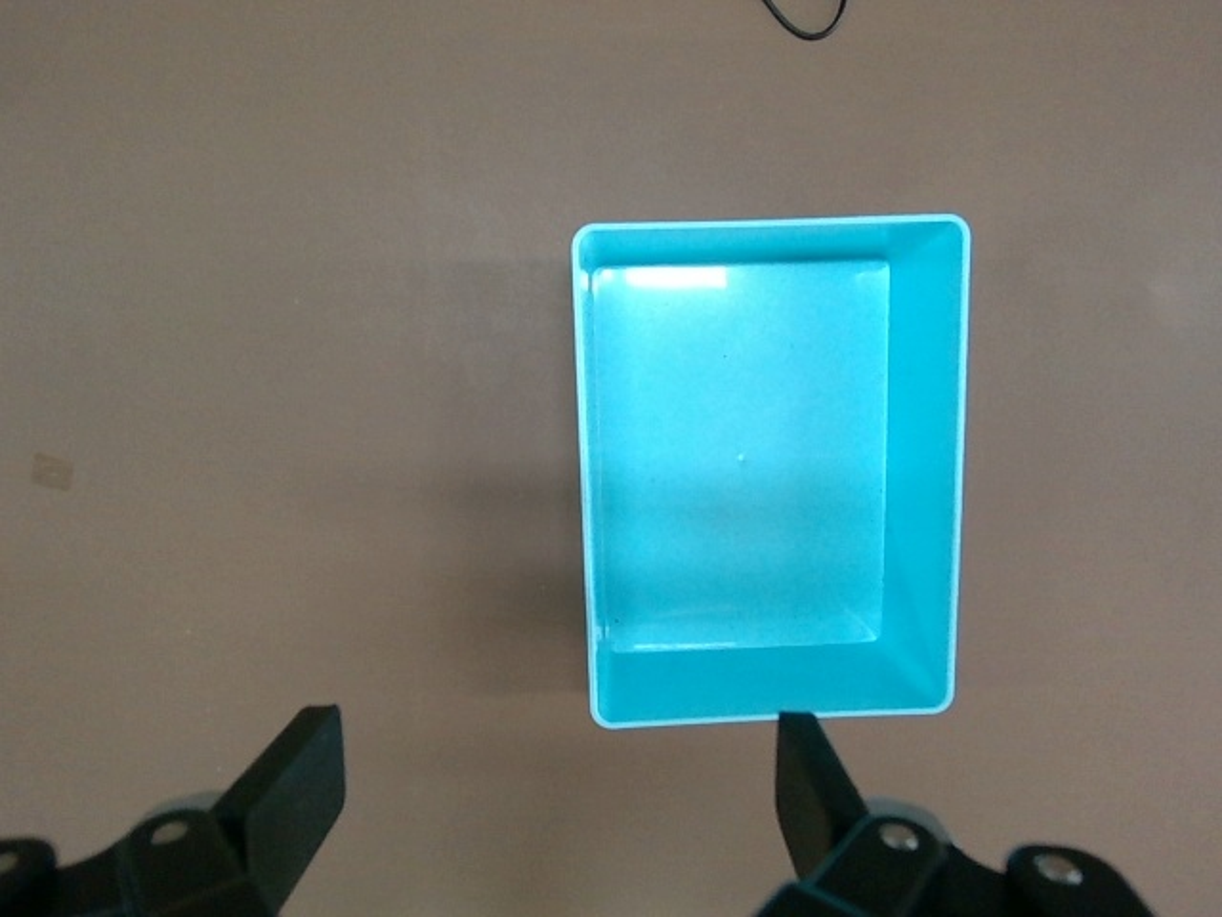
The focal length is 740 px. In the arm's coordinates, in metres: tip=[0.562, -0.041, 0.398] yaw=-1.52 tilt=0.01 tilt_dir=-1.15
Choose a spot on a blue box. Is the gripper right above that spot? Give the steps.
Blue box: at (930, 461)
Spot straight below the gripper: (587, 501)
Offset right in the image ≈ 0.232 m
Offset up in the image ≈ 0.018 m
Image right, in the arm's axes = (cos(yaw), sin(yaw)) = (cos(-1.52), sin(-1.52)) = (0.051, -0.999)
Image up, in the arm's axes = (-sin(yaw), cos(yaw)) = (0.999, 0.051)
Move = offset right * image right + offset up * image up = 0.232 * (0.051, -0.999) + 0.018 * (0.999, 0.051) = (0.030, -0.231) m
New position = tip + move = (0.562, -0.041) + (0.030, -0.231) = (0.592, -0.272) m
Length of the move = sqrt(0.030^2 + (-0.231)^2) = 0.233 m
Lined up (within 0.02 m)? 0.233 >= 0.02, so no
